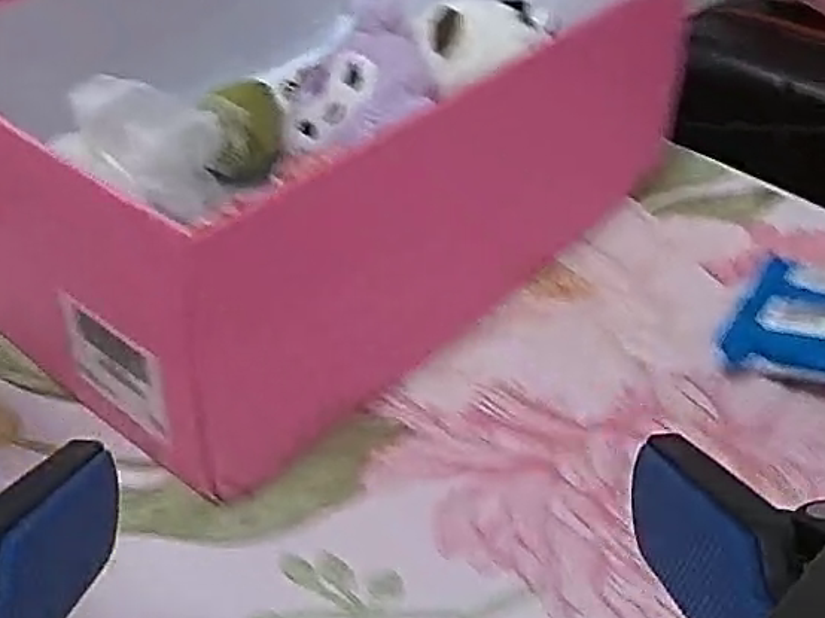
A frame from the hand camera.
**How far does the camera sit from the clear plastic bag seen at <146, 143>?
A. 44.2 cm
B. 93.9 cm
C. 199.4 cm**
A.

